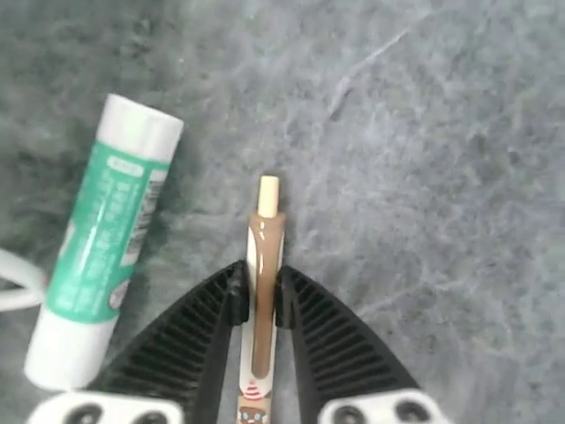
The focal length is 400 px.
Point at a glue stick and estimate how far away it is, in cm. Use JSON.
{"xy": [101, 238], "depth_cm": 10.3}
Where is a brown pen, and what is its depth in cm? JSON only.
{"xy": [263, 265], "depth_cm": 11.5}
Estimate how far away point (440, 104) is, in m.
0.12
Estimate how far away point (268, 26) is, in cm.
11.7
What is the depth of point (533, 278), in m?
0.13
